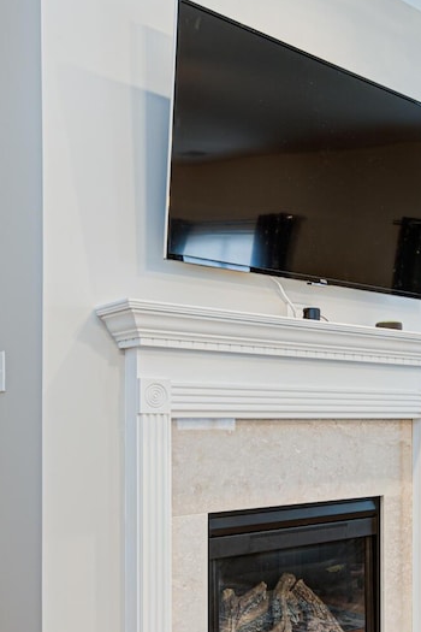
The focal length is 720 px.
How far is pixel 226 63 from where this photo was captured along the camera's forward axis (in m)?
2.31

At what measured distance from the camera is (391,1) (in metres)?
3.01

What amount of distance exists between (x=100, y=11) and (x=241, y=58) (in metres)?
0.43

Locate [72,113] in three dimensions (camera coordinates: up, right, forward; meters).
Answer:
(0.55, -0.38, 2.15)

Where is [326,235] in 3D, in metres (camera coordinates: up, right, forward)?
(0.28, 0.41, 2.53)

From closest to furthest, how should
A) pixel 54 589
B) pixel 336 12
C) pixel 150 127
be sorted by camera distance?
pixel 54 589
pixel 150 127
pixel 336 12

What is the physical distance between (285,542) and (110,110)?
4.85 feet

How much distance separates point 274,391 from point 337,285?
0.49 meters

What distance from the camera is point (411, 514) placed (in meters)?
2.69

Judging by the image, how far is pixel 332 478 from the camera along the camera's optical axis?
99.0 inches

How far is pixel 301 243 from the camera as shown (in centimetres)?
246

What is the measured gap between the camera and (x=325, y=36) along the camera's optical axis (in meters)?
2.79

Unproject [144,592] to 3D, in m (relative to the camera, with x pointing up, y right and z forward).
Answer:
(-0.78, -0.19, 1.97)

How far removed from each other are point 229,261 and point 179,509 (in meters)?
0.78

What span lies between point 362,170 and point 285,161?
0.37 m

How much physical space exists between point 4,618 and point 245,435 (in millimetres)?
933

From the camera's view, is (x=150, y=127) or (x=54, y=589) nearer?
(x=54, y=589)

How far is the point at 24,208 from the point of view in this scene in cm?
218

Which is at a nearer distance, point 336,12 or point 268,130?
point 268,130

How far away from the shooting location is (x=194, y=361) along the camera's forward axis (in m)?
2.16

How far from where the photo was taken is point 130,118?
88.9 inches

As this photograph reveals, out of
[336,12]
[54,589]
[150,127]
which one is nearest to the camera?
[54,589]
